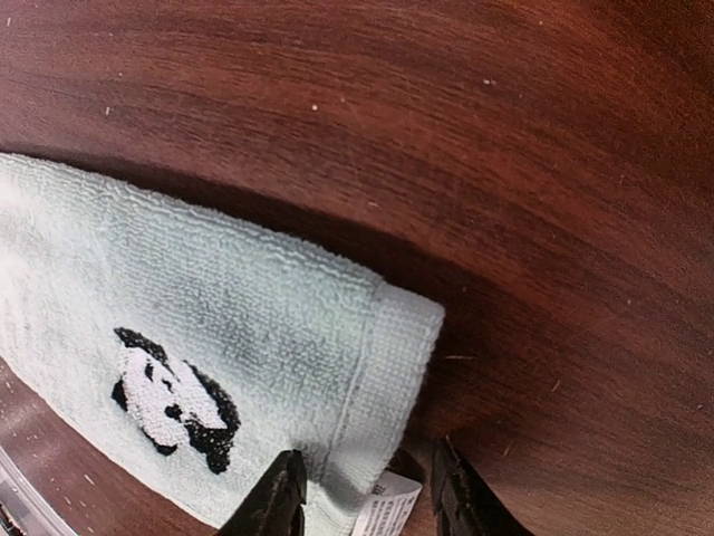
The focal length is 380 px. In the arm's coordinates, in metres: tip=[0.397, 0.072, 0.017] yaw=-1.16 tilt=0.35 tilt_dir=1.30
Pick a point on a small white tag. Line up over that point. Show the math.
Small white tag: at (385, 513)
Going straight down, the gripper lands at: (368, 468)
Offset right in the image ≈ 0.004 m
Offset up in the image ≈ -0.017 m
Image right, in the arm's axes = (cos(yaw), sin(yaw)) = (cos(-1.16), sin(-1.16)) = (0.399, -0.917)
Image up, in the arm's axes = (-sin(yaw), cos(yaw)) = (0.917, 0.399)
Move = offset right × image right + offset up × image up = 0.004 × (0.399, -0.917) + (-0.017) × (0.917, 0.399) = (-0.014, -0.010) m
Goal = tip + move = (0.397, 0.072) + (-0.014, -0.010) = (0.383, 0.062) m
Distance to move = √((-0.014)² + (-0.010)²) = 0.017 m
Already lined up (within 0.02 m)? 0.017 < 0.02, so yes
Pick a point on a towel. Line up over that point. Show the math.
Towel: at (204, 343)
Going straight down, the gripper lands at: (368, 468)
Offset right in the image ≈ -0.046 m
Offset up in the image ≈ 0.033 m
Image right, in the arm's axes = (cos(yaw), sin(yaw)) = (cos(-1.16), sin(-1.16)) = (0.399, -0.917)
Image up, in the arm's axes = (-sin(yaw), cos(yaw)) = (0.917, 0.399)
Move = offset right × image right + offset up × image up = -0.046 × (0.399, -0.917) + 0.033 × (0.917, 0.399) = (0.012, 0.055) m
Goal = tip + move = (0.397, 0.072) + (0.012, 0.055) = (0.409, 0.127) m
Distance to move = √(0.012² + 0.055²) = 0.056 m
Already lined up (within 0.02 m)? 0.056 ≥ 0.02, so no
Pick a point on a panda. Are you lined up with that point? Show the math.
Panda: at (174, 402)
Going straight down, the gripper lands at: (368, 468)
Offset right in the image ≈ -0.065 m
Offset up in the image ≈ 0.009 m
Image right, in the arm's axes = (cos(yaw), sin(yaw)) = (cos(-1.16), sin(-1.16)) = (0.399, -0.917)
Image up, in the arm's axes = (-sin(yaw), cos(yaw)) = (0.917, 0.399)
Move = offset right × image right + offset up × image up = -0.065 × (0.399, -0.917) + 0.009 × (0.917, 0.399) = (-0.018, 0.063) m
Goal = tip + move = (0.397, 0.072) + (-0.018, 0.063) = (0.379, 0.135) m
Distance to move = √((-0.018)² + 0.063²) = 0.066 m
Lined up (within 0.02 m)? 0.066 ≥ 0.02, so no
